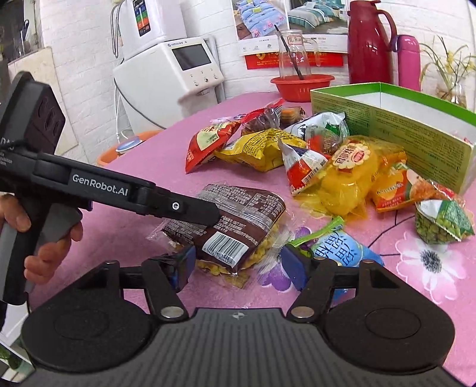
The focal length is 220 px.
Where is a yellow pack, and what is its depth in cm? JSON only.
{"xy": [256, 149], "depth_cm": 23.0}
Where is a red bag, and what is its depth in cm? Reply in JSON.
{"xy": [212, 137], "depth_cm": 28.6}
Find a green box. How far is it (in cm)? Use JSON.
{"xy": [413, 120], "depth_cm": 17.2}
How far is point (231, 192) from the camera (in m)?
0.190
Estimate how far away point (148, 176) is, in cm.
33.6
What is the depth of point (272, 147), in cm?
25.1
